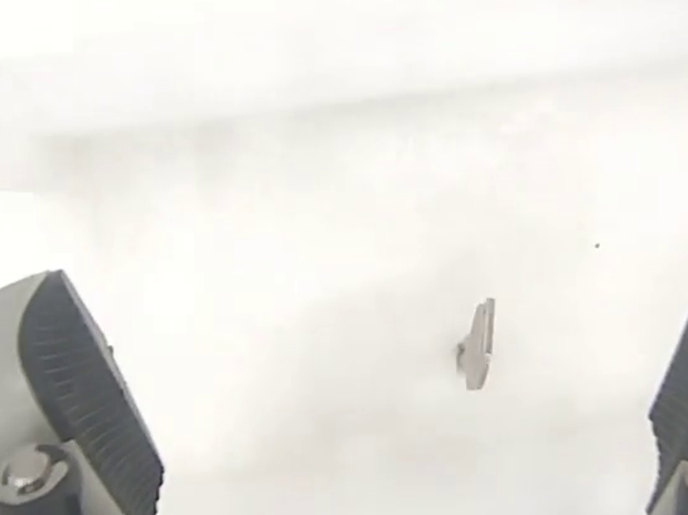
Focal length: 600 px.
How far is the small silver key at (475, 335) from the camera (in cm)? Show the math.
Real size ≈ 2.9 cm
Edges: (469, 389), (479, 304)
Apparent size = sqrt((479 - 469)^2 + (389 - 304)^2) = 86 px
Distance from the camera = focal length * real size / apparent size = 600 * 2.9 / 86 = 20.2 cm
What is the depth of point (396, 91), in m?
0.189
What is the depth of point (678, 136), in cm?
19.5
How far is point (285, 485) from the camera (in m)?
0.211
